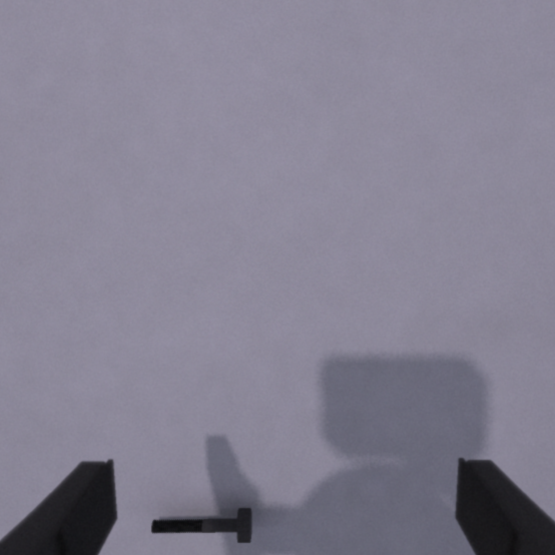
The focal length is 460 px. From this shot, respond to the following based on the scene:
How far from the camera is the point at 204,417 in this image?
7.05 inches

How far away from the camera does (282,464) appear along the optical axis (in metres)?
0.181

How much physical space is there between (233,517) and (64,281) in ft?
0.374

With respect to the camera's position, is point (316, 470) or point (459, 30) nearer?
point (459, 30)

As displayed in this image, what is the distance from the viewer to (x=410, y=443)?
179 millimetres

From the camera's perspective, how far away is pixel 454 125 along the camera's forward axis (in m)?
0.160

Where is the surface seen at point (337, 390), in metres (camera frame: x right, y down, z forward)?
(0.023, 0.043, 0.176)

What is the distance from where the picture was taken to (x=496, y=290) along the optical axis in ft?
0.553

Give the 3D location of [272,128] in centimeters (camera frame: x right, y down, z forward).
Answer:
(-0.2, -5.2, 16.1)

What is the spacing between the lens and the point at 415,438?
0.178 m

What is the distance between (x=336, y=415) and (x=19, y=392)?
0.403 feet

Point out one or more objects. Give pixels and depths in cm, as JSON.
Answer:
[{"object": "bolt", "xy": [209, 525], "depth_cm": 17.8}]

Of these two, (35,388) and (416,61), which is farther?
(35,388)

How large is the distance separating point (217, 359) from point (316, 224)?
62 millimetres

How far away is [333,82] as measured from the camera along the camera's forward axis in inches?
6.24

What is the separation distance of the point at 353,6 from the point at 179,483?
0.186 m

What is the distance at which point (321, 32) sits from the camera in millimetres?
156
